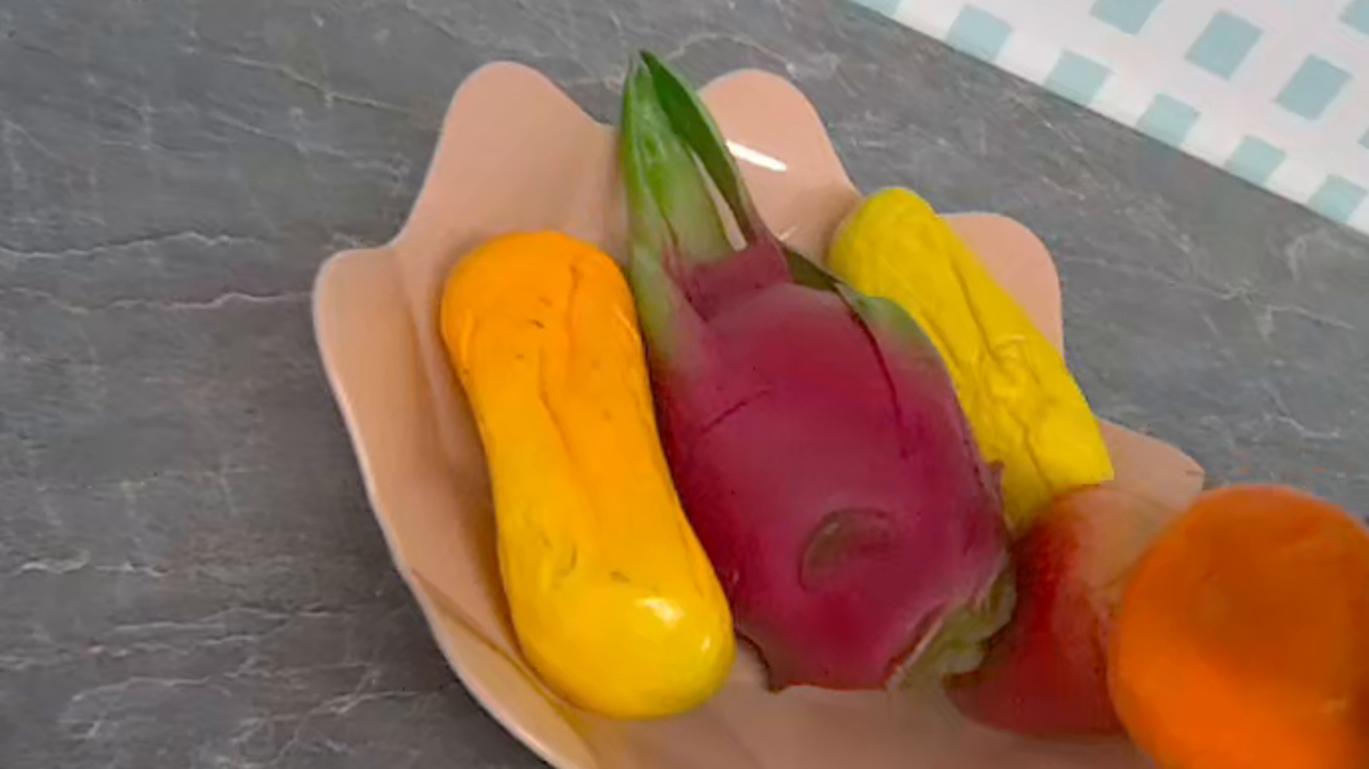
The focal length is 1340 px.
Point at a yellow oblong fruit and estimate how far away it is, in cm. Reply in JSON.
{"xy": [612, 590], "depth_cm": 29.1}
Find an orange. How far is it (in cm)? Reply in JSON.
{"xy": [1264, 648], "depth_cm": 24.6}
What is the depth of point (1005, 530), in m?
0.359
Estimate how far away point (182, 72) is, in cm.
40.9
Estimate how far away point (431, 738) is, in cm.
31.8
